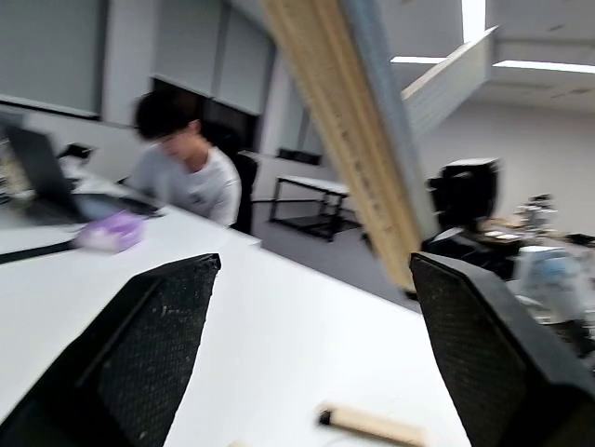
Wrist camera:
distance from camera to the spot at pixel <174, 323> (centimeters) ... 7
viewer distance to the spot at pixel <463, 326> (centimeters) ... 7
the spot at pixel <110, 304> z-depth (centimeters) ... 6
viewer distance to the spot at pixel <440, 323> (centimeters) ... 8
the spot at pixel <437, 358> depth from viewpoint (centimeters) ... 8
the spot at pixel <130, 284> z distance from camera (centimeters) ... 7
